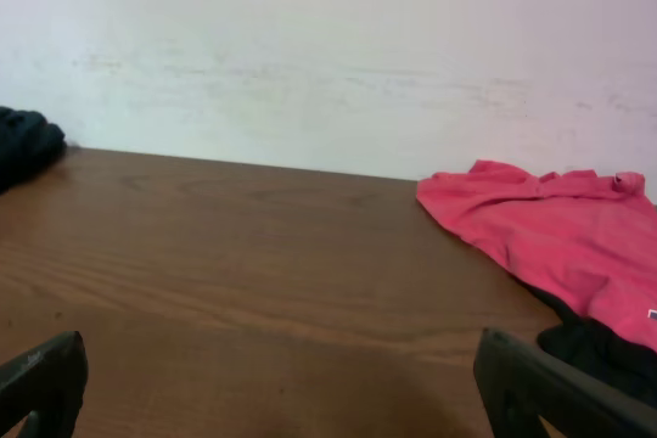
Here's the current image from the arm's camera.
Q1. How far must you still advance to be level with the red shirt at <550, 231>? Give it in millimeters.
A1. 314 mm

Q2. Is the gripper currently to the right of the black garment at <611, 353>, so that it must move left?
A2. no

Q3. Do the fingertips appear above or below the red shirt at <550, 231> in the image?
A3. below

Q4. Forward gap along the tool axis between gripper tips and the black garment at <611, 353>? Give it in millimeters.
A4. 148 mm

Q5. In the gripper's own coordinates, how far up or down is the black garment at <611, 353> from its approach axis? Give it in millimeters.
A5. down: 137 mm

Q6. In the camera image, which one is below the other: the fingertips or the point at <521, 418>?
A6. the point at <521, 418>

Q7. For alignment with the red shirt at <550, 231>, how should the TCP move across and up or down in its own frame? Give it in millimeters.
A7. right: 297 mm / down: 121 mm

